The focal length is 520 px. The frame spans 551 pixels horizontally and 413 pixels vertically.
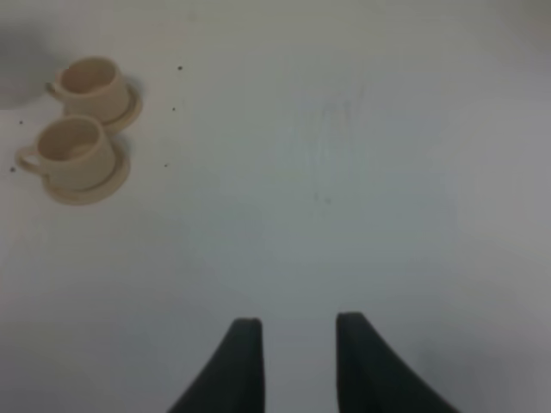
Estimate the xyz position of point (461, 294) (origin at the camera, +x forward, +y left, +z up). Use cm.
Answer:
(38.7, -13.5, -6.4)

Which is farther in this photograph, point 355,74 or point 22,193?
point 355,74

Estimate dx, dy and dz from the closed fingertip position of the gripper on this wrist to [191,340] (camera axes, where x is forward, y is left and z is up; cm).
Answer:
(24.6, 6.2, -6.3)

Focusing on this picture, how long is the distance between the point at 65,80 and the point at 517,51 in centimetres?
44.5

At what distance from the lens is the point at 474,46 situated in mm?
552

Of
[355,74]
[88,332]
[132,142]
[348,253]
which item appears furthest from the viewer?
[355,74]

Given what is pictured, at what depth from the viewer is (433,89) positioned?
0.514 meters

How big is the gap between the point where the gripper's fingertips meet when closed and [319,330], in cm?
25.8

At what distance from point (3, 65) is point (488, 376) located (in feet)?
1.847

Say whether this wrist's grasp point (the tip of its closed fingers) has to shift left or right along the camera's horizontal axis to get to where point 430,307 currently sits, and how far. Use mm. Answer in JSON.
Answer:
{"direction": "right", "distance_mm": 108}

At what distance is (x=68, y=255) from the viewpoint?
0.407m

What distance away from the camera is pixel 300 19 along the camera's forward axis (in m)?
0.579

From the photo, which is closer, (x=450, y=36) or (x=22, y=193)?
(x=22, y=193)

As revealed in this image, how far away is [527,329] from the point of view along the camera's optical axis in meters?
0.370

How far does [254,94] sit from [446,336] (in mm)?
283

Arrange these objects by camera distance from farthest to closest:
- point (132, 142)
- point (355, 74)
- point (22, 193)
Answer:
point (355, 74) > point (132, 142) > point (22, 193)

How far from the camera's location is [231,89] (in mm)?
514

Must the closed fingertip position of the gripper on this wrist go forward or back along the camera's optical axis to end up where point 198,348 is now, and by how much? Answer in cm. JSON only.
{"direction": "forward", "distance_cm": 24.3}

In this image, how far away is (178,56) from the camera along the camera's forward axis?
543mm

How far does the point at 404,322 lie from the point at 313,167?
15.4 cm

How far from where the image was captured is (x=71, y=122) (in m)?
0.439

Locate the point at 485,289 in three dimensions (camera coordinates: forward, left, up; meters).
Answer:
(0.390, -0.154, -0.061)

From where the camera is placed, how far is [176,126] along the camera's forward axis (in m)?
0.485

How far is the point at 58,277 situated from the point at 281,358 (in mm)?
178

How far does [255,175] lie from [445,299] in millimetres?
183

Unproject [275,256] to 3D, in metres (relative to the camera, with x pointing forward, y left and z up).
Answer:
(0.405, 0.002, -0.039)

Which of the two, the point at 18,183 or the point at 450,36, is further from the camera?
the point at 450,36
